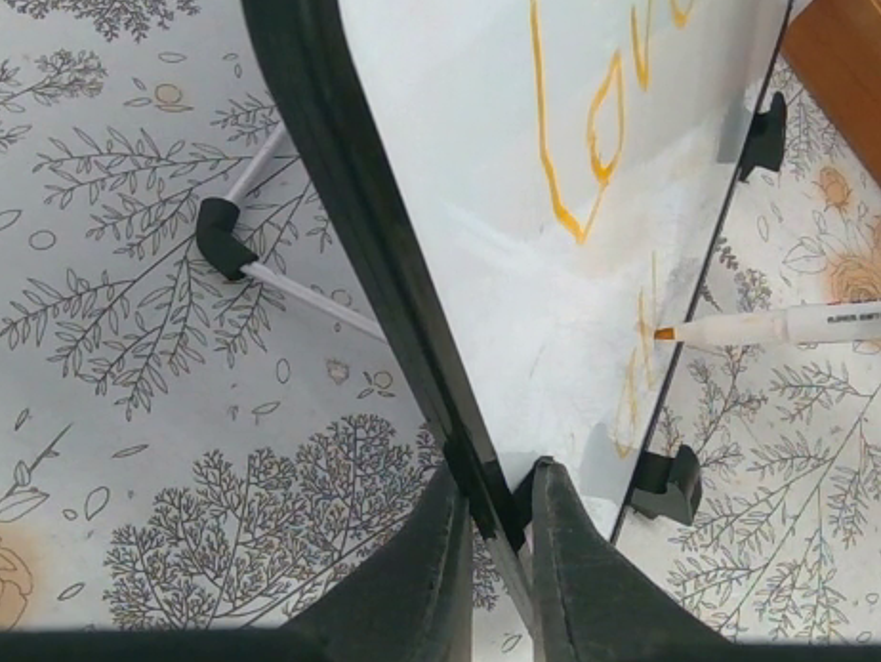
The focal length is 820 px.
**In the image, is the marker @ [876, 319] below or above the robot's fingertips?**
Above.

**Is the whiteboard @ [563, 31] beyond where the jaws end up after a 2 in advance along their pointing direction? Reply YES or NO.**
NO.

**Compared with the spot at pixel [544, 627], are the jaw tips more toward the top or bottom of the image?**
Top.

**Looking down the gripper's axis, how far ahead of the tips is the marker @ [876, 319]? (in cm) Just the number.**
5

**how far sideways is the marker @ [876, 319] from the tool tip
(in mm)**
88 to the right

